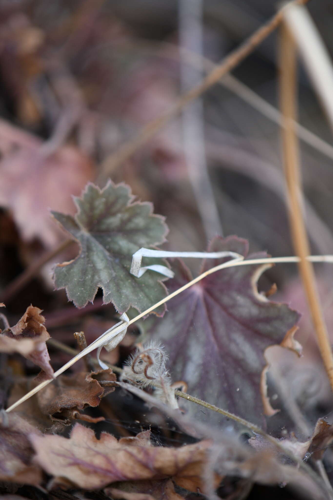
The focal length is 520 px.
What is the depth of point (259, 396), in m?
0.117
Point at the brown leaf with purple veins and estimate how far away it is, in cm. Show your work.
Location: (222, 333)
Edges: (218, 237), (222, 420)
Size in pixels = √((222 - 218)² + (420 - 237)²) = 183 px
Real size ≈ 4.3 cm
Distance = focal length · real size / size in pixels = 520 · 4.3 / 183 = 12.2 cm
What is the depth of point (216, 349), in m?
0.121
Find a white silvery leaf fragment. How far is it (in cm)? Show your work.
Location: (166, 254)
Edges: (132, 264), (241, 255)
Size in pixels = √((241 - 132)² + (264 - 255)²) = 109 px
Real size ≈ 2.5 cm
Distance = focal length · real size / size in pixels = 520 · 2.5 / 109 = 11.9 cm
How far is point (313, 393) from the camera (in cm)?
13.8
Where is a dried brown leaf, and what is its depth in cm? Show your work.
Location: (116, 459)
Edges: (37, 455), (203, 465)
Size in pixels = √((203 - 37)² + (465 - 455)²) = 166 px
Real size ≈ 3.3 cm
Distance = focal length · real size / size in pixels = 520 · 3.3 / 166 = 10.3 cm
